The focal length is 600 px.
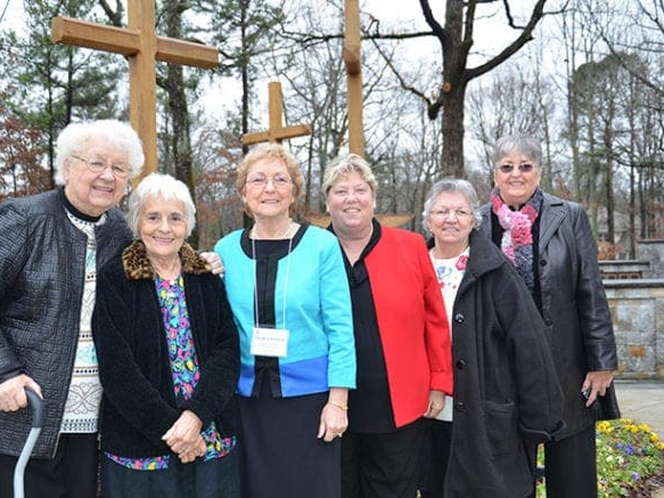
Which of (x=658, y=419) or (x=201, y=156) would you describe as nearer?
(x=658, y=419)

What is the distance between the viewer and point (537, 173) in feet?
9.19

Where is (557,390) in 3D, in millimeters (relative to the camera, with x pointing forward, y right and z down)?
(2499, 924, 579)

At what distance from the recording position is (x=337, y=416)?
2279mm

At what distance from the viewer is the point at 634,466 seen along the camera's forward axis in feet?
13.6

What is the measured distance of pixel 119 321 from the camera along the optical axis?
2012 millimetres

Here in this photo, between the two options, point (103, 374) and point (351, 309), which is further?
point (351, 309)

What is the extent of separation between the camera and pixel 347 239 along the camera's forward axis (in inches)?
102

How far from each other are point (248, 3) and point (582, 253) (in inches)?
511

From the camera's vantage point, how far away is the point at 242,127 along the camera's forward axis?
801 inches

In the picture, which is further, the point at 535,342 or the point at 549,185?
the point at 549,185

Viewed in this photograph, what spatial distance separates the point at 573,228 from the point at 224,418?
1.75 meters

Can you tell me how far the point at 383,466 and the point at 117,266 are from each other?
1.36 meters

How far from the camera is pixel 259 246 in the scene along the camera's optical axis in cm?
237

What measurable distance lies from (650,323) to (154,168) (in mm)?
8023

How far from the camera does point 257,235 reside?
240 centimetres

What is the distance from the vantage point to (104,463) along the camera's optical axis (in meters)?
2.10

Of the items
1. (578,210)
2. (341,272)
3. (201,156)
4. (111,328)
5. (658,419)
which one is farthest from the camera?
(201,156)

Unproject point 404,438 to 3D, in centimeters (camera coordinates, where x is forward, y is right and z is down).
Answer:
(252, 30, 79)

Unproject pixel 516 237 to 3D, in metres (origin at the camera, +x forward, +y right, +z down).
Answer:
(2.80, 0.85, -0.05)

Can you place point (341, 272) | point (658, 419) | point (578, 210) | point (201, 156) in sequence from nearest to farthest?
1. point (341, 272)
2. point (578, 210)
3. point (658, 419)
4. point (201, 156)

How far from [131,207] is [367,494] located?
5.04 feet

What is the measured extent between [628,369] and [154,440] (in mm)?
8499
